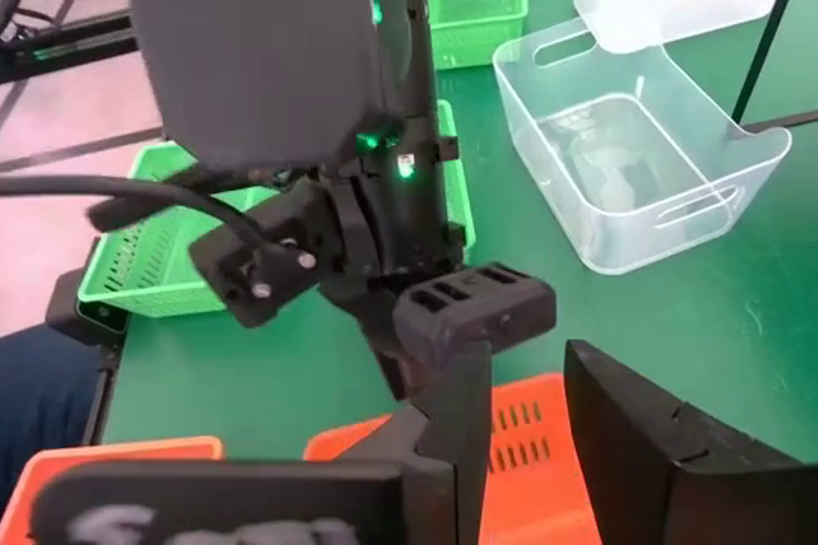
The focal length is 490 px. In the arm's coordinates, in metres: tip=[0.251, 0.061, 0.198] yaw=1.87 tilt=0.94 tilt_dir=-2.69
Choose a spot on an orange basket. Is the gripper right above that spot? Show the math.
Orange basket: at (535, 494)
Where the gripper would land: (567, 493)
Offset right in the picture: about -0.018 m
Offset up in the picture: about 0.000 m
Picture right, in the arm's axes = (cos(yaw), sin(yaw)) = (cos(1.87), sin(1.87)) = (-0.295, 0.956)
Picture up, in the arm's axes = (-sin(yaw), cos(yaw)) = (-0.956, -0.295)
Move = offset right * picture right + offset up * picture up = -0.018 * (-0.295, 0.956) + 0.000 * (-0.956, -0.295) = (0.005, -0.017) m
Goal = tip + move = (0.251, 0.061) + (0.005, -0.017) = (0.256, 0.044) m
Length of the move = sqrt(0.005^2 + (-0.017)^2) = 0.018 m
Lined up (within 0.02 m)? 0.018 < 0.02, so yes
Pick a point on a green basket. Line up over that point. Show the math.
Green basket: at (118, 279)
Where the gripper would land: (567, 493)
Offset right in the picture: about -0.309 m
Offset up in the picture: about 0.144 m
Picture right, in the arm's axes = (cos(yaw), sin(yaw)) = (cos(1.87), sin(1.87)) = (-0.295, 0.956)
Picture up, in the arm's axes = (-sin(yaw), cos(yaw)) = (-0.956, -0.295)
Move = offset right * picture right + offset up * picture up = -0.309 * (-0.295, 0.956) + 0.144 * (-0.956, -0.295) = (-0.047, -0.338) m
Goal = tip + move = (0.251, 0.061) + (-0.047, -0.338) = (0.204, -0.277) m
Length of the move = sqrt((-0.047)^2 + (-0.338)^2) = 0.341 m
Lined up before moving (within 0.02 m)? 0.341 >= 0.02, so no
